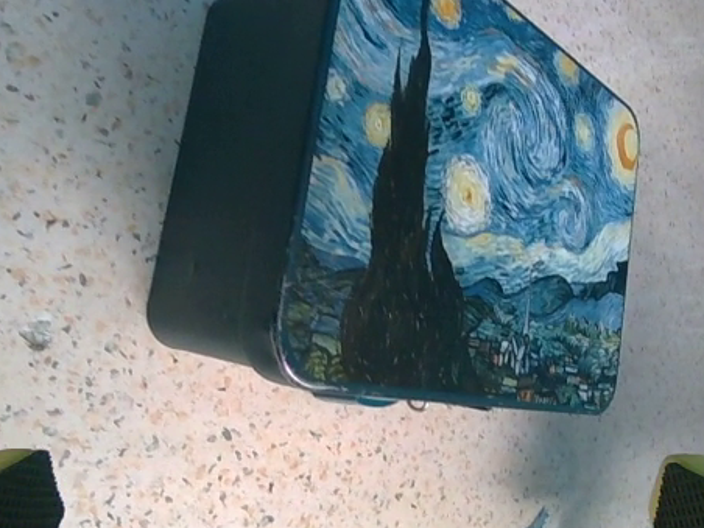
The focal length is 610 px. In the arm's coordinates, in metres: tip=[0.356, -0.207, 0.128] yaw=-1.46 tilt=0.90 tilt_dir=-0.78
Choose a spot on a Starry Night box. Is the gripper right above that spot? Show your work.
Starry Night box: at (397, 221)
Where the gripper would land: (76, 387)
Offset right in the picture ≈ 0.056 m
Offset up in the picture ≈ 0.047 m
Picture right, in the arm's axes = (cos(yaw), sin(yaw)) = (cos(-1.46), sin(-1.46)) = (0.111, -0.994)
Picture up, in the arm's axes = (-sin(yaw), cos(yaw)) = (0.994, 0.111)
Move = offset right · picture right + offset up · picture up = 0.056 · (0.111, -0.994) + 0.047 · (0.994, 0.111) = (0.053, -0.050) m
New position = tip + move = (0.356, -0.207) + (0.053, -0.050) = (0.409, -0.257) m
Distance to move = √(0.053² + (-0.050)²) = 0.073 m
Lined up (within 0.02 m)? 0.073 ≥ 0.02, so no
